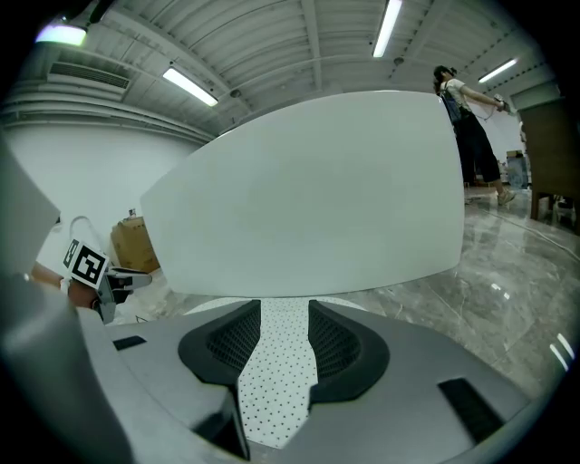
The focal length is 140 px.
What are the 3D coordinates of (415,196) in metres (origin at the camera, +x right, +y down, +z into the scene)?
(0.333, -0.096, 0.280)

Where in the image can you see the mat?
[277, 362]

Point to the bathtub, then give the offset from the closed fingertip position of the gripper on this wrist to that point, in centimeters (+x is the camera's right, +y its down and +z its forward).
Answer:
(308, 190), offset (5.7, -16.0, 23.2)

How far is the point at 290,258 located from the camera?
40.2cm

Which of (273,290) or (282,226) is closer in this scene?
(282,226)

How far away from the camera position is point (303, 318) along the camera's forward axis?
13.82 inches

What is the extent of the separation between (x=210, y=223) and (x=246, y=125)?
32.5 centimetres

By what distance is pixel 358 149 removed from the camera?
0.285 metres

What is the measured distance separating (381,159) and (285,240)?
331 mm

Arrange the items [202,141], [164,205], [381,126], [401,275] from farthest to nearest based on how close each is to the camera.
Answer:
1. [202,141]
2. [164,205]
3. [401,275]
4. [381,126]

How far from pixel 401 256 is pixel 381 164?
0.258 metres

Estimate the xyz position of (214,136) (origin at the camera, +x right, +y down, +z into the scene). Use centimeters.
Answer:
(-191.4, -247.8, 285.3)

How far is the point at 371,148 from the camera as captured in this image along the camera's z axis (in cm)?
27.6

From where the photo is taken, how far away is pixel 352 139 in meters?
0.280

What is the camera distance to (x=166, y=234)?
50.8cm

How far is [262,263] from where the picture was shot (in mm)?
427

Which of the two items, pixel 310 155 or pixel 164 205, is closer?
pixel 310 155

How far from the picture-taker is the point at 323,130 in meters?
0.289

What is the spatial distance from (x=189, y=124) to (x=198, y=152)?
3645 millimetres
